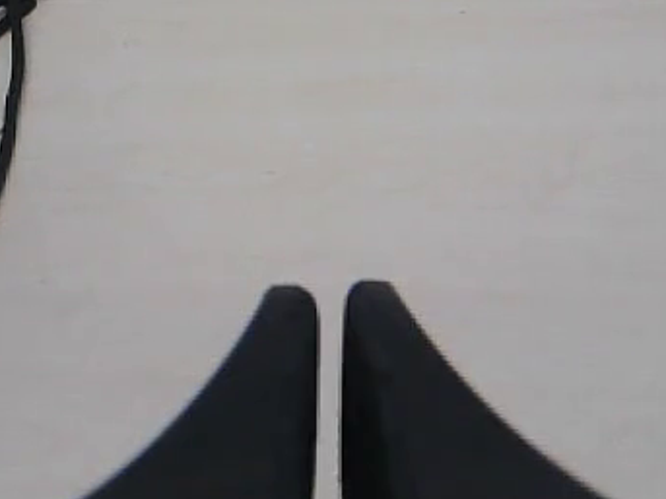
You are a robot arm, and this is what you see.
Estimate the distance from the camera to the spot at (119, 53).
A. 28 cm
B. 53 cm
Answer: B.
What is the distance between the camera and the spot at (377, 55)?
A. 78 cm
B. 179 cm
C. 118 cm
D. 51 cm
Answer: D.
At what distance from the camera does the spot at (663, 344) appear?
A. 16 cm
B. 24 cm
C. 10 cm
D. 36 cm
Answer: D.
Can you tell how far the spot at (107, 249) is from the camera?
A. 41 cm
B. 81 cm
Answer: A.
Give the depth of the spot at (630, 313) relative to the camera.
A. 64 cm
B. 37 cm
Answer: B.
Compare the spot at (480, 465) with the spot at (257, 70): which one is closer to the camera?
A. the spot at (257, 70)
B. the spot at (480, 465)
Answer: B.
